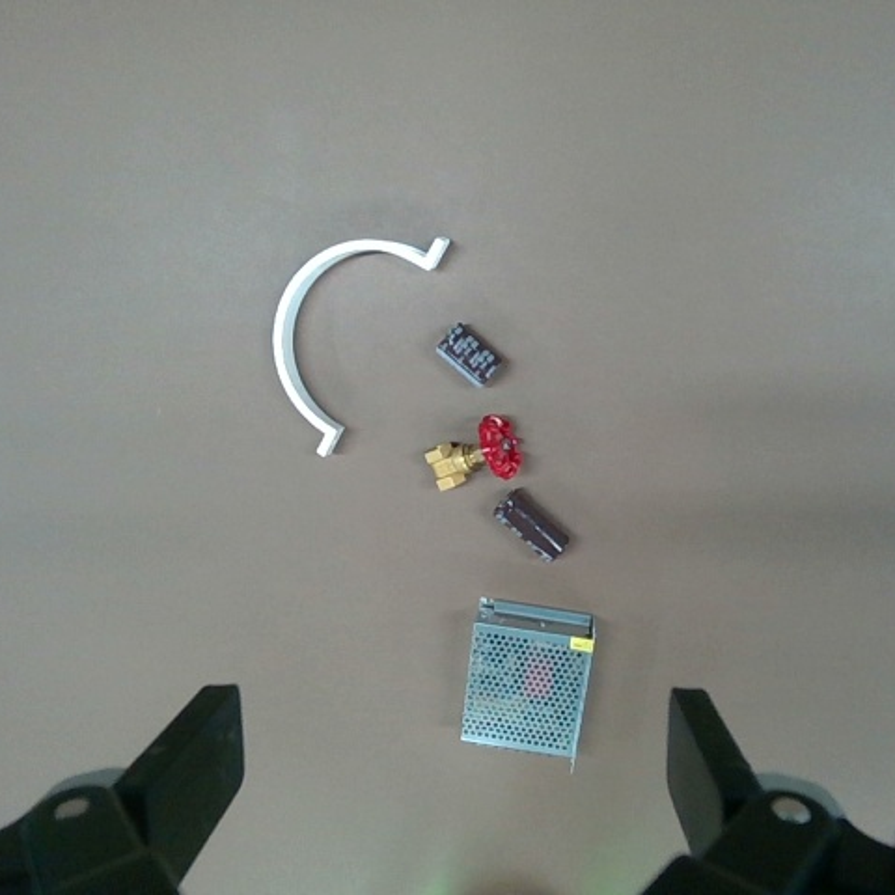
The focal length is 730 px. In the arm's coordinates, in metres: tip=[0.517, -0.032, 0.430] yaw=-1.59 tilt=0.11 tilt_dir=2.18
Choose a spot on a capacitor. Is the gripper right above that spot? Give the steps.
Capacitor: at (470, 349)
Spot straight below the gripper: (536, 448)
Gap right in the picture ~ -0.050 m
Gap up in the picture ~ 0.082 m
Picture right, in the arm's axes = (cos(yaw), sin(yaw)) = (cos(-1.59), sin(-1.59)) = (-0.019, -1.000)
Picture up, in the arm's axes = (-sin(yaw), cos(yaw)) = (1.000, -0.019)
Move = gap right * picture right + gap up * picture up = -0.050 * (-0.019, -1.000) + 0.082 * (1.000, -0.019) = (0.083, 0.048) m
New position = tip + move = (0.517, -0.032) + (0.083, 0.048) = (0.600, 0.016) m
Length of the move = sqrt(0.083**2 + 0.048**2) = 0.096 m
Lined up (within 0.02 m)? 0.096 >= 0.02, so no
